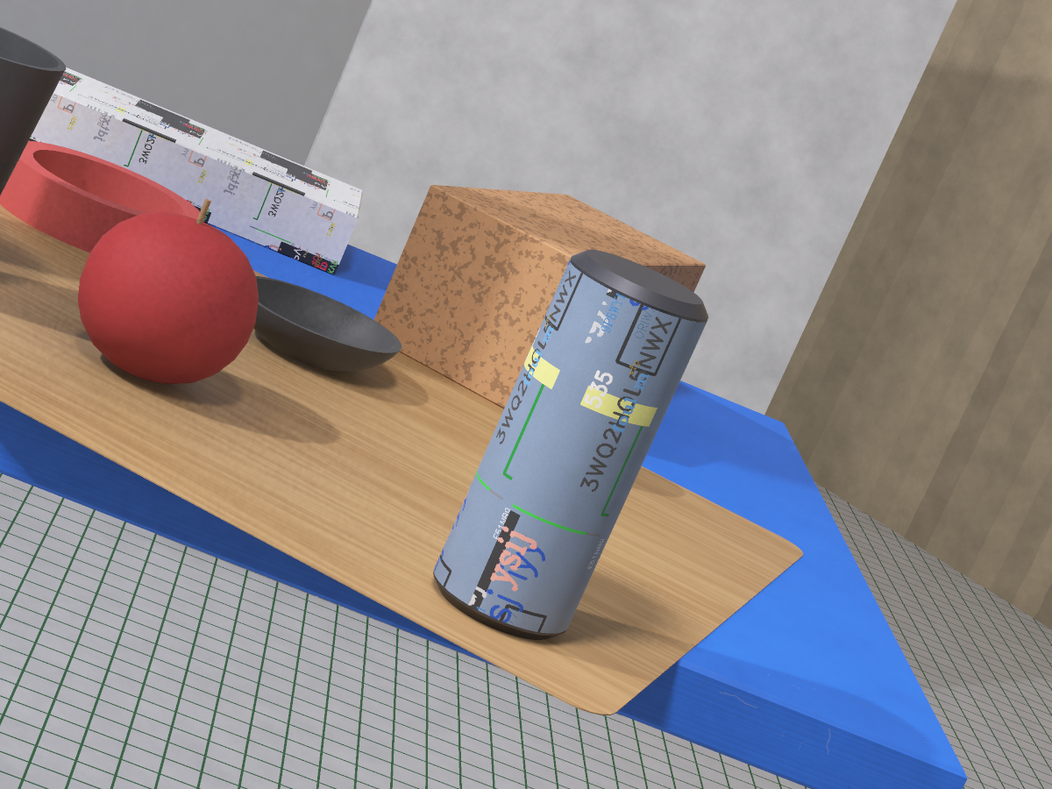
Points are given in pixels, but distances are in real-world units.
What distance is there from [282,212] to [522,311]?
0.185m

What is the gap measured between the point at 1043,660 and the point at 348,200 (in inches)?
127.44

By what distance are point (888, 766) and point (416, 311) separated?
1.218ft

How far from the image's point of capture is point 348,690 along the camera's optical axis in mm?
2875

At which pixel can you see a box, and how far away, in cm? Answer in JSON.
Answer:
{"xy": [207, 168], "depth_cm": 130.9}

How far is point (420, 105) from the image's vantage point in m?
2.974

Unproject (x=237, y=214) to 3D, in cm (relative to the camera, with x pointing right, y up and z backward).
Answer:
(-15.3, 9.5, -131.6)

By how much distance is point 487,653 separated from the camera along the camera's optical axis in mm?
859

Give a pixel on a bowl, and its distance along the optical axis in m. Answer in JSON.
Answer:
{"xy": [323, 322], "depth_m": 1.171}

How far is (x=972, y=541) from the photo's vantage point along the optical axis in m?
4.743

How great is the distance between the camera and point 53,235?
1.152m

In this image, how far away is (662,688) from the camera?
946 mm

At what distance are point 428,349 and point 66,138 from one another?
23.9 centimetres

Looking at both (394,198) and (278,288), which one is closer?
(278,288)

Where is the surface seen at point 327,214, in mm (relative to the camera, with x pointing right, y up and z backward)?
(-105, 95, -1318)

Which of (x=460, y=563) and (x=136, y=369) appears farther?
(x=136, y=369)

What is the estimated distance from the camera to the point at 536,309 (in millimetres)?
1191

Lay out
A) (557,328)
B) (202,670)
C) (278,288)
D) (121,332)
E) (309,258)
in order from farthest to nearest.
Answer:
(202,670)
(309,258)
(278,288)
(121,332)
(557,328)

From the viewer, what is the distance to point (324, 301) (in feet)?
3.852
